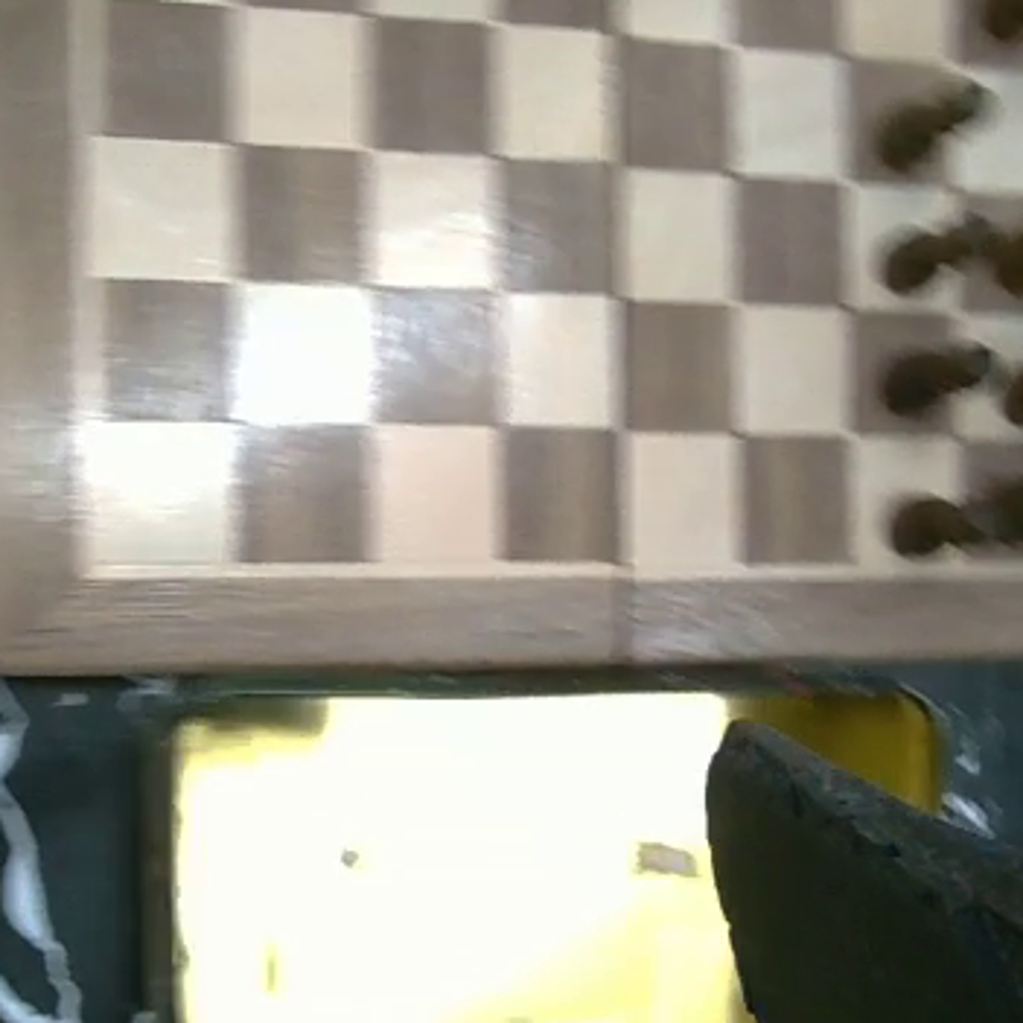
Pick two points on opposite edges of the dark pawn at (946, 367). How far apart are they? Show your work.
True span ~ 2.7 cm
Endpoints: (881, 400), (985, 348)
Apparent span = sqrt((985 - 881)**2 + (400 - 348)**2) = 116 px
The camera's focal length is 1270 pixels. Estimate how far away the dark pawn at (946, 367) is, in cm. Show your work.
Depth = focal length * true span / apparent span = 1270 * 2.7 / 116 = 29.6 cm
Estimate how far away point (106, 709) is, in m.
0.292
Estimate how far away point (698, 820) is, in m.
0.314
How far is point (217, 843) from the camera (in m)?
0.292
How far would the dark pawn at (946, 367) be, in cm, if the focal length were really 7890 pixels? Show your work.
Depth = focal length * true span / apparent span = 7890 * 2.7 / 116 = 183.6 cm
